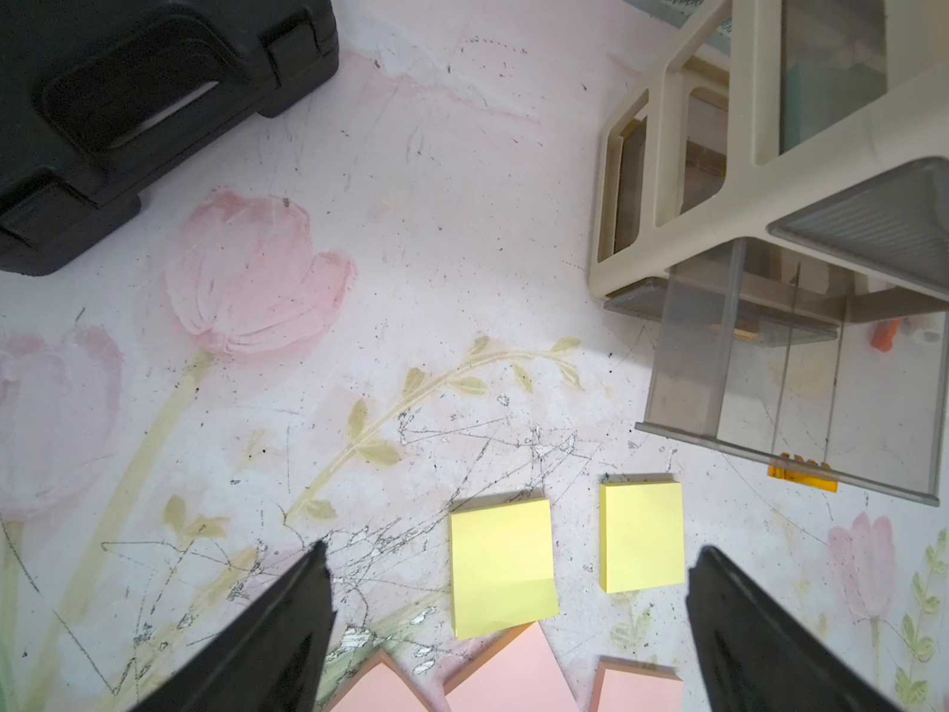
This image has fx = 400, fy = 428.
| left or right from the jaws to the flat black case near column 105, row 111 | left |
| remaining gripper advance to the flat black case near column 105, row 111 (centimeters) | 19.7 |
